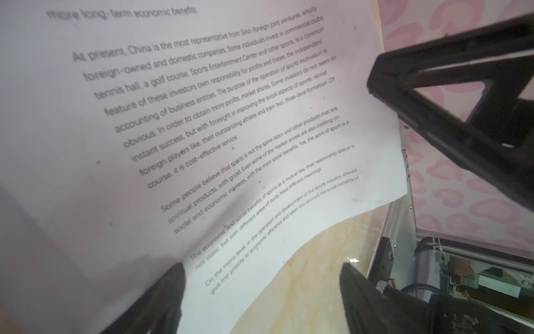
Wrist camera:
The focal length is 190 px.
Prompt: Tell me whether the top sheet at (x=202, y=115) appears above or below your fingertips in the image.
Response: above

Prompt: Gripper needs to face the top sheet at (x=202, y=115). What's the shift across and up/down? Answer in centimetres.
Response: left 2.9 centimetres, then up 6.6 centimetres

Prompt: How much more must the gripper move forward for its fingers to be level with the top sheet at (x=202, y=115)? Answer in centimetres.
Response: 3.8 centimetres

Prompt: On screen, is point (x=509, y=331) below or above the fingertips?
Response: below

